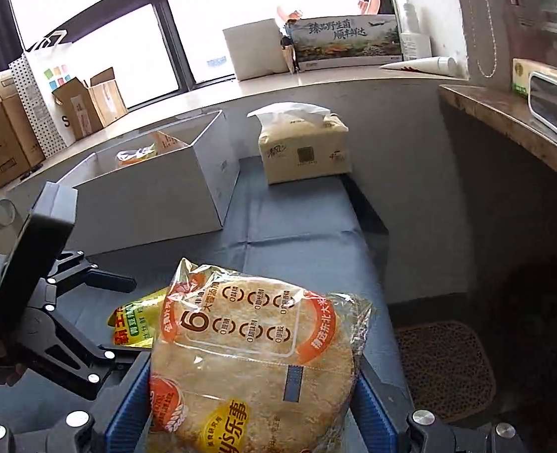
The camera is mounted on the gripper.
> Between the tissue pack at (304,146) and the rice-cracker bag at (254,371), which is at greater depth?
tissue pack
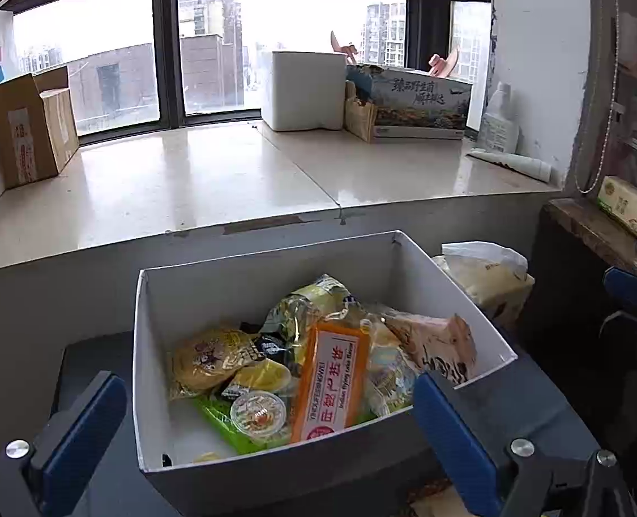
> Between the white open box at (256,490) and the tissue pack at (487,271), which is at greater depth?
tissue pack
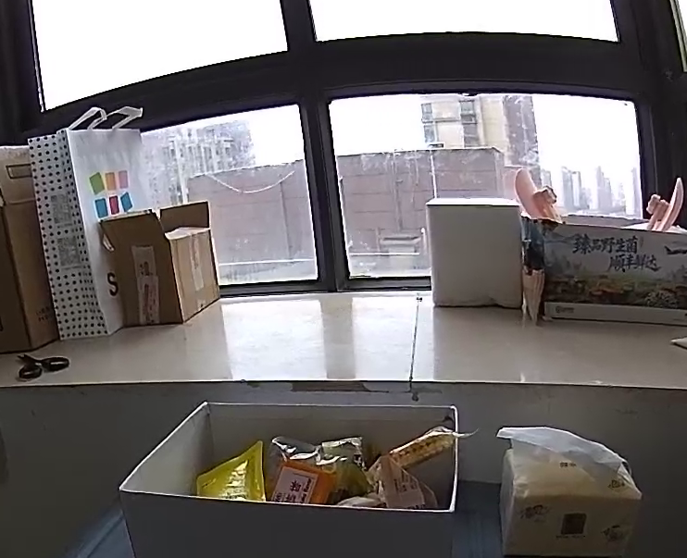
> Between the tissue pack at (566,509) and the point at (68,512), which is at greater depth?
point at (68,512)
